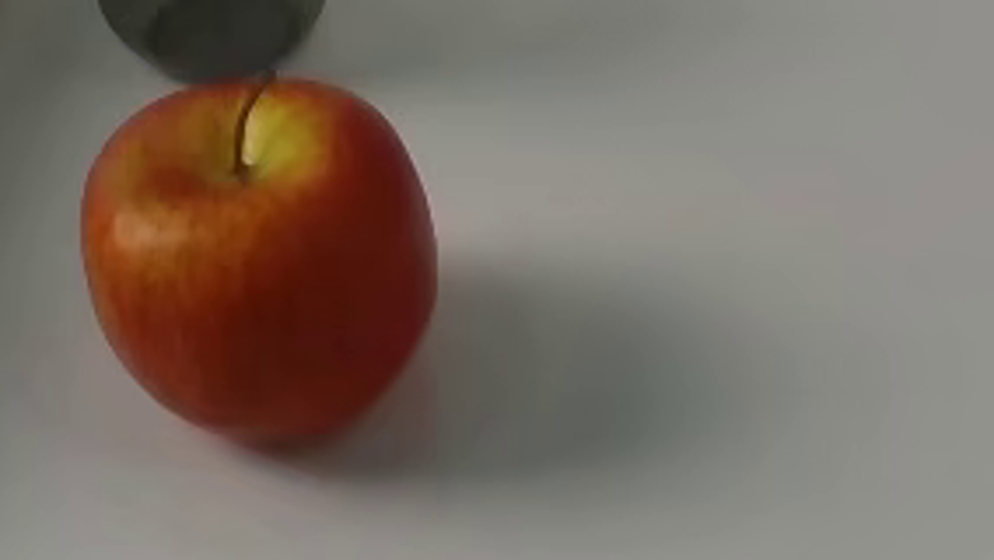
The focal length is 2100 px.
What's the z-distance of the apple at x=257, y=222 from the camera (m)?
0.440 m.
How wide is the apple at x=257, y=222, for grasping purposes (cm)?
7.5 cm.
